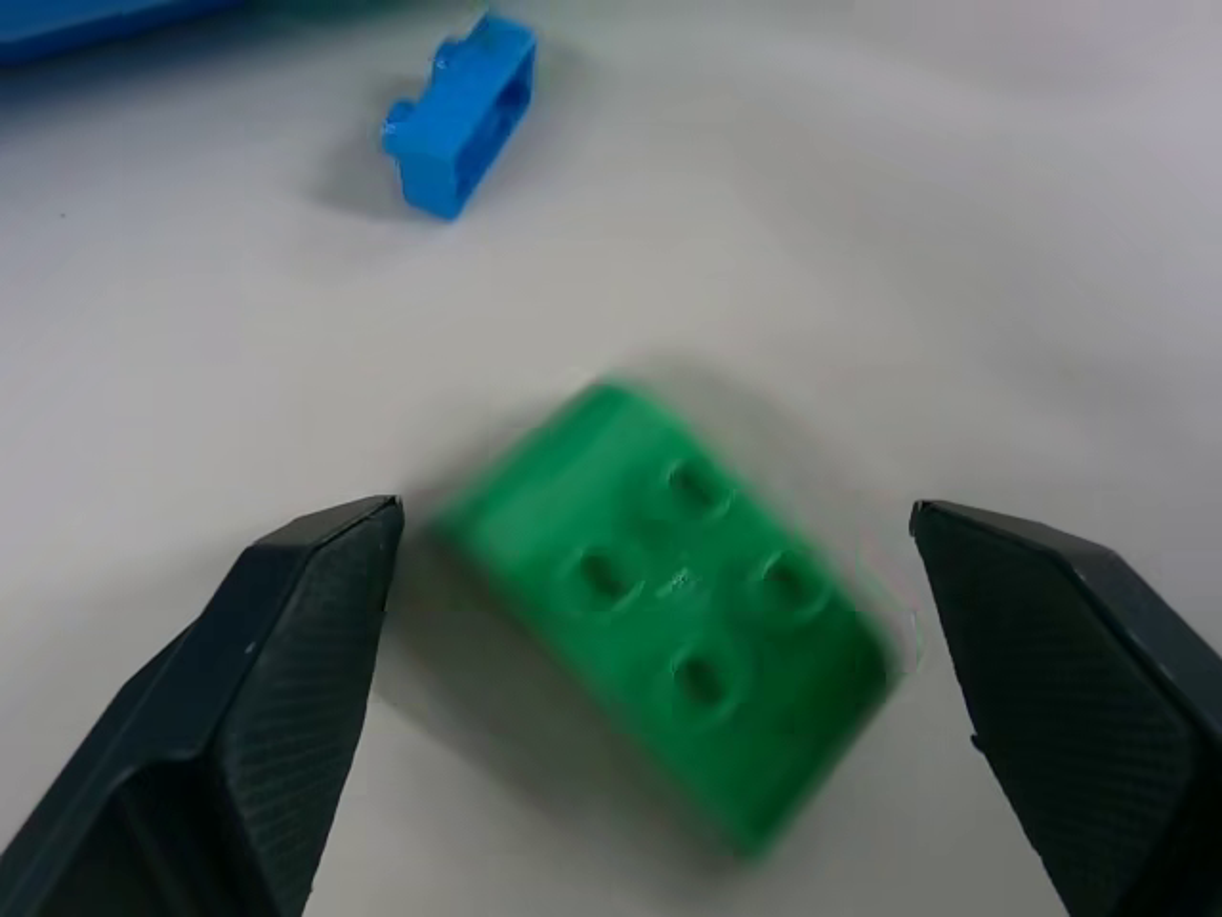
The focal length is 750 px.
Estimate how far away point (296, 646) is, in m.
0.07
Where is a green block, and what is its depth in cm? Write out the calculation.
Location: (715, 635)
Edges: (527, 437), (834, 762)
Apparent size = √((834 − 527)² + (762 − 437)²) = 447 px
Physical size ≈ 5.7 cm
Distance = focal length × physical size / apparent size = 750 × 5.7 / 447 = 9.6 cm
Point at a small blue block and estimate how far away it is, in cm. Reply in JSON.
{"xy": [447, 134], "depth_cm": 12.0}
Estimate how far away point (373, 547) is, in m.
0.09
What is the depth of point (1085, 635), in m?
0.07
